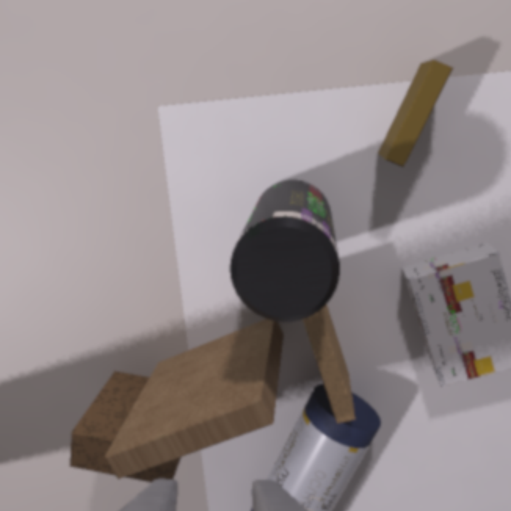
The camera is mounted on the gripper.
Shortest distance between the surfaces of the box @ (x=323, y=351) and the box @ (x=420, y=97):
8.7 cm
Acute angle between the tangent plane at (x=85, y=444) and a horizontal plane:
1°
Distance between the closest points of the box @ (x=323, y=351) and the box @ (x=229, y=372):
2.5 cm
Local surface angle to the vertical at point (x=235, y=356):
0°
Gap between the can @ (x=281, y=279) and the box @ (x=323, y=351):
1.1 cm
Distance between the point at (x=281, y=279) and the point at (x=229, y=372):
10.7 cm
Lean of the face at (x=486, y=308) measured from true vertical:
90°
